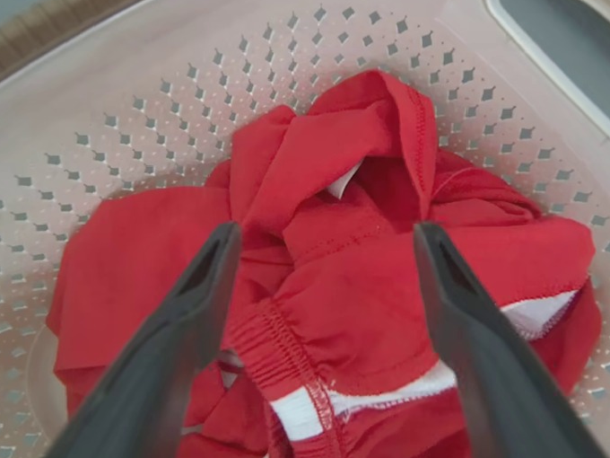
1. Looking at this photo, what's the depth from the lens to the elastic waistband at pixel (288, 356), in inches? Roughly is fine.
6
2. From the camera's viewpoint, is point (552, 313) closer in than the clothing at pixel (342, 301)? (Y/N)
N
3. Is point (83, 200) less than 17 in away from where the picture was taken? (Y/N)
Y
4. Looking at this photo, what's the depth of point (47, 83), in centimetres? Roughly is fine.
14
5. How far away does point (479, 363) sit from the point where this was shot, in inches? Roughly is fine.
3
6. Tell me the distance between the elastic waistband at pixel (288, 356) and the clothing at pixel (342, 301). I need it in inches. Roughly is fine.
1
